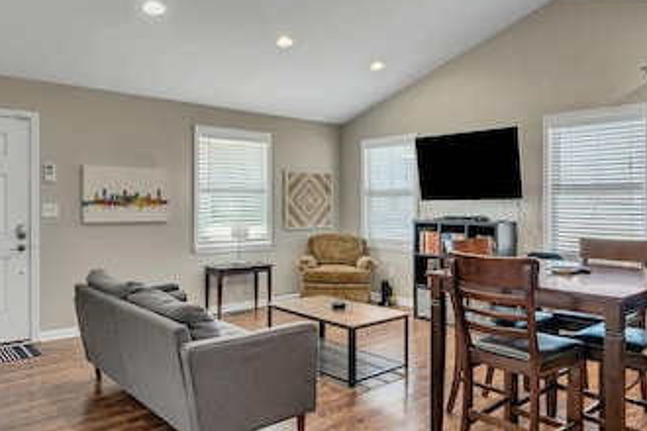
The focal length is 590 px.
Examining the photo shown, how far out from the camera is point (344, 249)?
7.13 m

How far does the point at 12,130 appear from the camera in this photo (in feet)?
17.4

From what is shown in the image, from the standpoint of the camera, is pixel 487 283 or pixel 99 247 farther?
pixel 99 247

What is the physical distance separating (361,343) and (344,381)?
1.04 meters

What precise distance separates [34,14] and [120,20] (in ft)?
1.92

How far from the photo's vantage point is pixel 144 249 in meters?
6.10

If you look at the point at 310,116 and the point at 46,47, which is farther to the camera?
the point at 310,116

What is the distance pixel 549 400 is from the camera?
3.25 metres

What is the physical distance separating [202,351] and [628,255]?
266 cm

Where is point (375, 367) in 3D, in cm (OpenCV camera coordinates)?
(41, 115, 444)

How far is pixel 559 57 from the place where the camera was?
206 inches

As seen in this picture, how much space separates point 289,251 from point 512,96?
321 centimetres

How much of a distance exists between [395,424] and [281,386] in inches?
30.1

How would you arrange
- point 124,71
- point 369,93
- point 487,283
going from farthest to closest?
point 369,93
point 124,71
point 487,283

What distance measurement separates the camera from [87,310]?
158 inches

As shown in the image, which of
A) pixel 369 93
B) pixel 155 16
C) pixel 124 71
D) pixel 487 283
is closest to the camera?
pixel 487 283

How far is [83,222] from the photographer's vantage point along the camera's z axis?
5693 millimetres

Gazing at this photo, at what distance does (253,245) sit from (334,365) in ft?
8.92

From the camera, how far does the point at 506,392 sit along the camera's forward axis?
2.99 m

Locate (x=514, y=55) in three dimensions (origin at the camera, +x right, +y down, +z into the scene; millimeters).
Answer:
(1894, -1575, 5628)

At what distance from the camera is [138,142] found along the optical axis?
6.02 m

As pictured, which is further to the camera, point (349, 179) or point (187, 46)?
point (349, 179)

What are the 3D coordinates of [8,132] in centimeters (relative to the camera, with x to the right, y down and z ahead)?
(-269, -72, 530)
